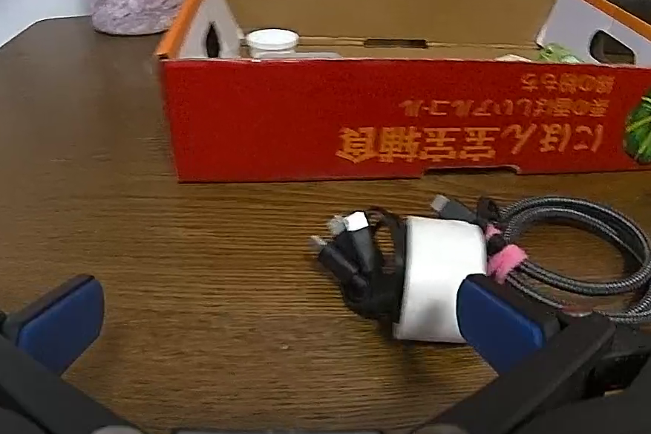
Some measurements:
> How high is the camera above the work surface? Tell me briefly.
The camera is at 16.3cm.
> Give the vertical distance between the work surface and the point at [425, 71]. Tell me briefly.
Its height is 6.6cm.
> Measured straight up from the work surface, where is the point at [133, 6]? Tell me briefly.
It's 3.1cm up.
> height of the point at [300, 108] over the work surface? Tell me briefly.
It's 4.6cm up.
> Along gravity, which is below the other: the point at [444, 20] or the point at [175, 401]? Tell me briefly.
The point at [175, 401] is lower.
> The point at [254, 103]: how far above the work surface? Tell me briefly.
It's 4.9cm up.
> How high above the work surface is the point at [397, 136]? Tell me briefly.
It's 2.9cm up.
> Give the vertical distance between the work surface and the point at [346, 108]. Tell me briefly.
Its height is 4.6cm.
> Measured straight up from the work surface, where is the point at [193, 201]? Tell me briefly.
Its height is 0.0cm.
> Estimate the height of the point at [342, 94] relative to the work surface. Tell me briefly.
Its height is 5.4cm.
